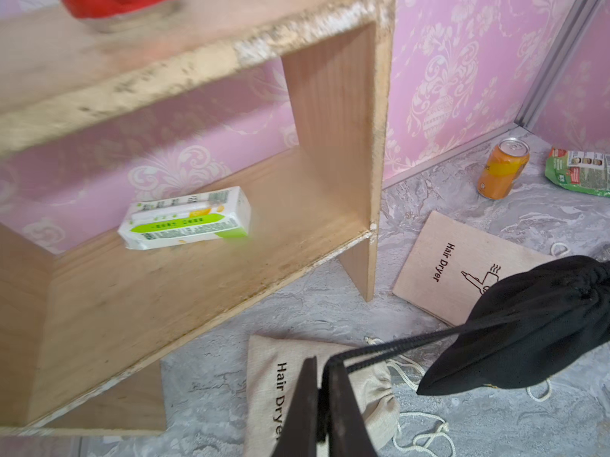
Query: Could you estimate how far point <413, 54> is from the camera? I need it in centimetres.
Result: It's roughly 45 centimetres from the lens.
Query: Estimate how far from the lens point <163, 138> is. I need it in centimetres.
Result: Point <163, 138> sits about 40 centimetres away.
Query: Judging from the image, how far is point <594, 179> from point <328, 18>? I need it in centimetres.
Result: I'd say 72 centimetres.
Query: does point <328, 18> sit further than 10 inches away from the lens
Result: no
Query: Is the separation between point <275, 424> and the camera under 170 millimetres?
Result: no
